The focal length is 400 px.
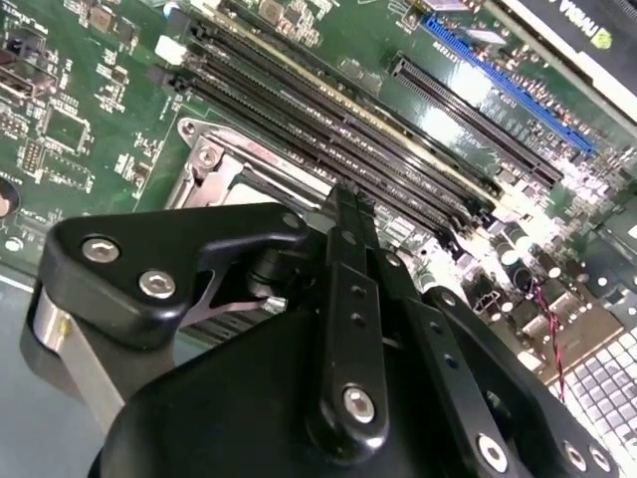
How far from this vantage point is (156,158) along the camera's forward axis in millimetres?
175

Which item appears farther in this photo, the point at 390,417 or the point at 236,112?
the point at 236,112

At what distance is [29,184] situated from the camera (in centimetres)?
18.2

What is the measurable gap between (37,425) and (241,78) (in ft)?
0.78

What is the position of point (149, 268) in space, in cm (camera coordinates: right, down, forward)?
(-3.1, 0.6, 7.4)

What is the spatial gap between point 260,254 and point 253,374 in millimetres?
42

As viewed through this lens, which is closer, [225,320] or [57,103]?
[57,103]

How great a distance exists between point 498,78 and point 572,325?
133 mm

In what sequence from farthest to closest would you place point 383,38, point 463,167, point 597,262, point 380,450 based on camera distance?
1. point 597,262
2. point 463,167
3. point 383,38
4. point 380,450

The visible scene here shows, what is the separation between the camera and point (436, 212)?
0.604 feet

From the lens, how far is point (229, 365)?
0.07 m

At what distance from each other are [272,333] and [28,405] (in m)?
0.23

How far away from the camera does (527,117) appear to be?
6.51 inches

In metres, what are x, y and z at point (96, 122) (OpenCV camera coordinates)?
(-0.094, -0.049, 0.167)

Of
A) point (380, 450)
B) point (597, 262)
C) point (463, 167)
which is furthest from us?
point (597, 262)

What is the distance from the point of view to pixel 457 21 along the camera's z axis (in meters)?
0.11

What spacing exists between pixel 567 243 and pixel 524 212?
0.03m

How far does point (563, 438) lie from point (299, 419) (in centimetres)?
5.6

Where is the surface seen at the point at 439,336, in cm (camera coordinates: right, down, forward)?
(2.8, 2.2, 8.9)

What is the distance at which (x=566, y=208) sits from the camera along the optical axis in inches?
7.39

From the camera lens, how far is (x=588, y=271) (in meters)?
0.20

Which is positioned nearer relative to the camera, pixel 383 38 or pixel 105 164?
pixel 383 38

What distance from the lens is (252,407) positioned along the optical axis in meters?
0.06
